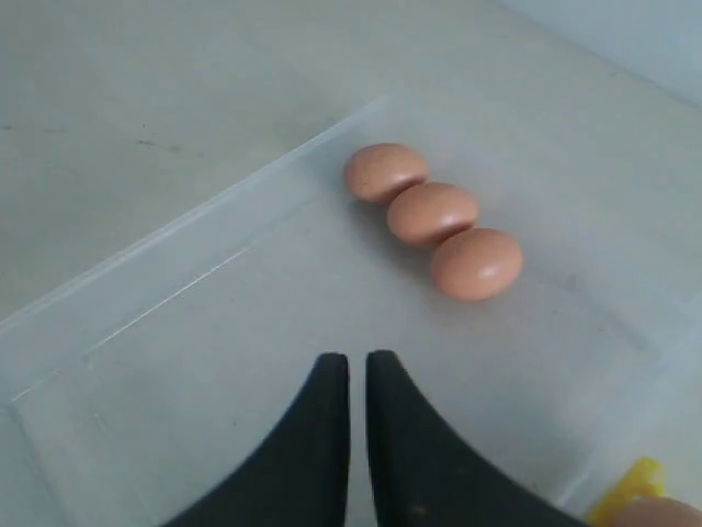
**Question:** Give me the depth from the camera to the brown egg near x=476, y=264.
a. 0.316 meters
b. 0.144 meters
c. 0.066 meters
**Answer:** a

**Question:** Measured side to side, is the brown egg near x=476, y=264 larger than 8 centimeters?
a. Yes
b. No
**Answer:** b

